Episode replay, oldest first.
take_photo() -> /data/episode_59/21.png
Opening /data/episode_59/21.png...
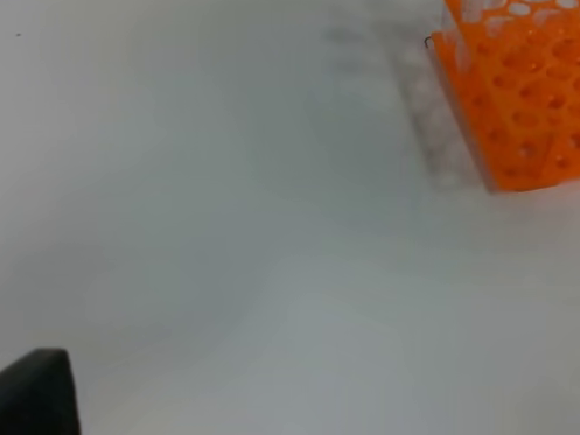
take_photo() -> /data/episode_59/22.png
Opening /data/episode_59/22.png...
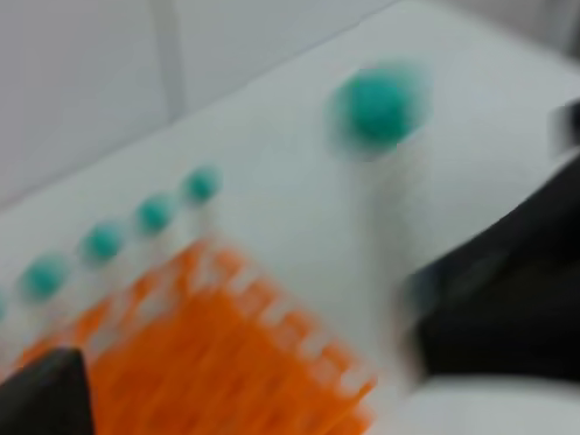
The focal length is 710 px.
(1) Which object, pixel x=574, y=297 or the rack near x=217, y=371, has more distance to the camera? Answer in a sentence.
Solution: It's the rack near x=217, y=371.
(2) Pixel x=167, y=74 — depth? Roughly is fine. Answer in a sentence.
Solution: It's 69 centimetres away.
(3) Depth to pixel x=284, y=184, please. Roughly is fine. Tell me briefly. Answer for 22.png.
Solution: Estimated at 68 centimetres.
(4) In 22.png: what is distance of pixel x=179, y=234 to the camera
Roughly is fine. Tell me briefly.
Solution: Close to 63 centimetres.
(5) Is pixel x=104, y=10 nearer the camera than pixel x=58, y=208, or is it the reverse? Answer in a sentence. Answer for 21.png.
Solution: The nearer one is pixel x=58, y=208.
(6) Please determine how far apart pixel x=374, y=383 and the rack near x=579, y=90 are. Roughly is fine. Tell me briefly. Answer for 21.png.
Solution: ~23 centimetres
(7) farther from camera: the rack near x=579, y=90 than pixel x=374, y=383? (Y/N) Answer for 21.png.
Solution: Y
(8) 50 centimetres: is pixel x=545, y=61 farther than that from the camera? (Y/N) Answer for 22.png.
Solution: Y
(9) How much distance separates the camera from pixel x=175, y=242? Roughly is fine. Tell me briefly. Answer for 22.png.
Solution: Maybe 63 centimetres.
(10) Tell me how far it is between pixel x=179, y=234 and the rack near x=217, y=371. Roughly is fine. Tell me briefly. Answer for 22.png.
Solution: Roughly 21 centimetres in a straight line.
